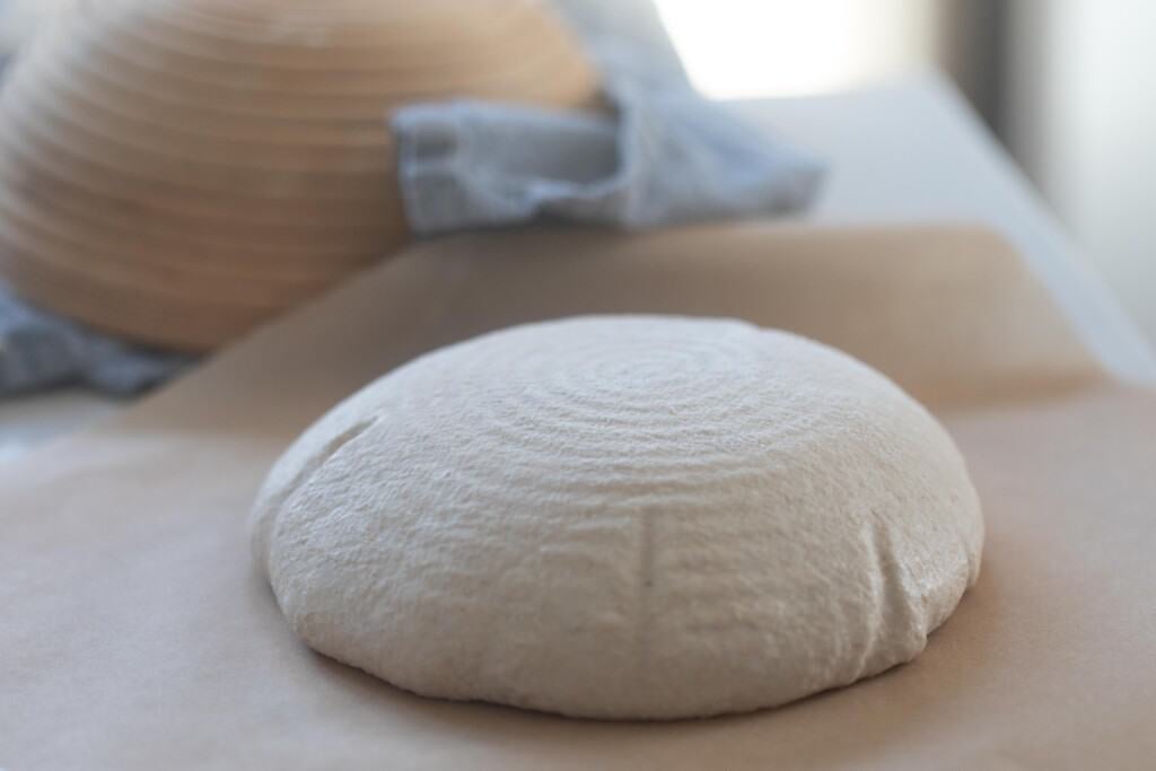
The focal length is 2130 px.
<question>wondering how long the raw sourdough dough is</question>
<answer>approximately 8.5 inches</answer>
